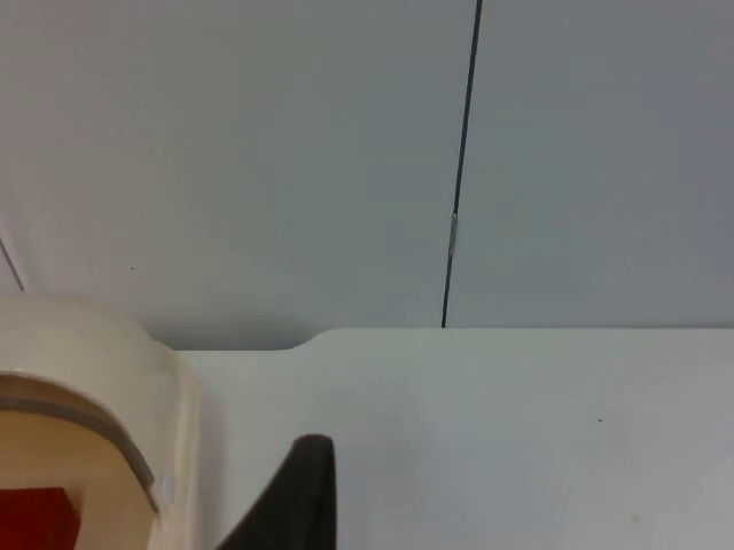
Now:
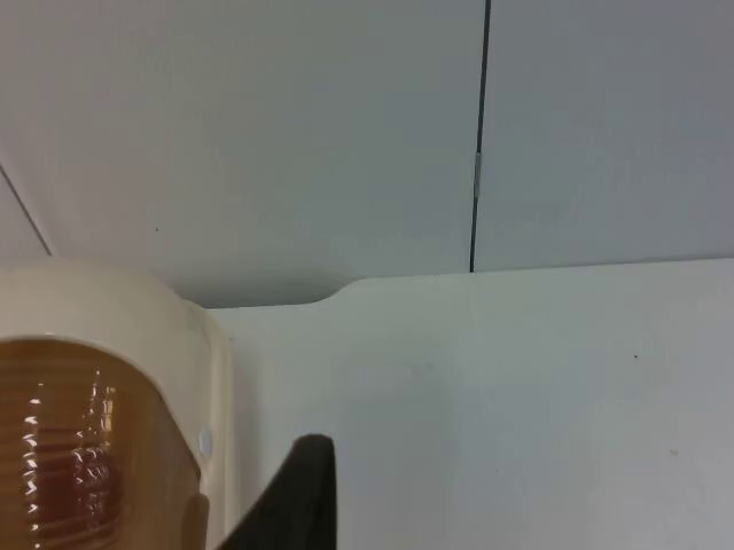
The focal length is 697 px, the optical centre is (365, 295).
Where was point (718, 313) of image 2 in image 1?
[683, 380]
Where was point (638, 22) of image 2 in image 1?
[610, 97]
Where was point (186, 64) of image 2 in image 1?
[174, 111]
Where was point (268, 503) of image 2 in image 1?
on the gripper
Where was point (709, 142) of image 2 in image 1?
[676, 214]
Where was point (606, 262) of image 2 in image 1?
[575, 325]
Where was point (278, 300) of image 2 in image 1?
[250, 346]
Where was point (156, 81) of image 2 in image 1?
[143, 126]
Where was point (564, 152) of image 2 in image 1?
[537, 216]
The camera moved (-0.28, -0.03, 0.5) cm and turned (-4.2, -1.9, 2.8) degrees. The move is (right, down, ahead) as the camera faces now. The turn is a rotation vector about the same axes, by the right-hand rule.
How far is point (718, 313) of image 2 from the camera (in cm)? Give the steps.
Same point in image 1: (683, 380)
Lens distortion: small
Without the rotation = (683, 380) rotated by (4.2, 1.9, -2.8) degrees = (712, 313)
Parallax in x = 712 - 718 = -6 px, too small to triangulate
Estimated depth ≈ 62.8 cm
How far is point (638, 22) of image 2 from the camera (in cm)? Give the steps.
Same point in image 1: (610, 97)
Lens distortion: small
Without the rotation = (610, 97) rotated by (4.2, 1.9, -2.8) degrees = (631, 25)
Parallax in x = 631 - 638 = -7 px, too small to triangulate
Estimated depth ≈ 48.7 cm
